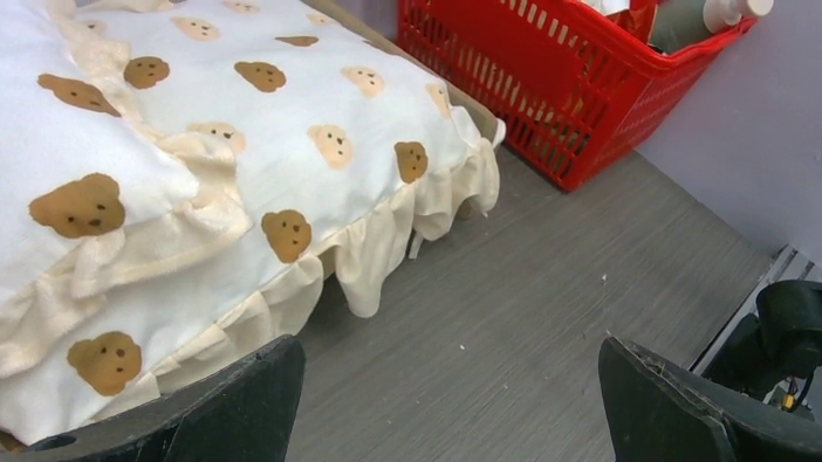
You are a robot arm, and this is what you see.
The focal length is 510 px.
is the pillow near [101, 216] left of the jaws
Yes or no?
Yes
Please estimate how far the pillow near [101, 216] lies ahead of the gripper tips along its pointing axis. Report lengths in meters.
Approximately 0.112 metres
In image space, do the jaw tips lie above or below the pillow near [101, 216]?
Below
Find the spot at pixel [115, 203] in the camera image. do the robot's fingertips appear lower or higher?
Lower
